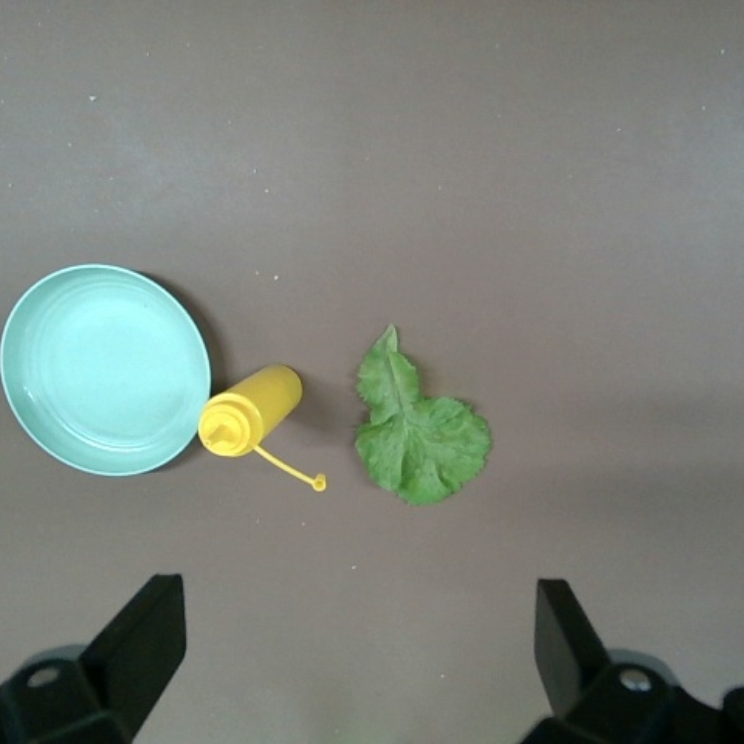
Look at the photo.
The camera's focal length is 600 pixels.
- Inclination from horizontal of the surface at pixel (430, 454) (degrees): 5°
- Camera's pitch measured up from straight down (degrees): 12°
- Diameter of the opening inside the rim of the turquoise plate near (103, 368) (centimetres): 18.6 cm
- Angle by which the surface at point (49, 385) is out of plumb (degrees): 77°
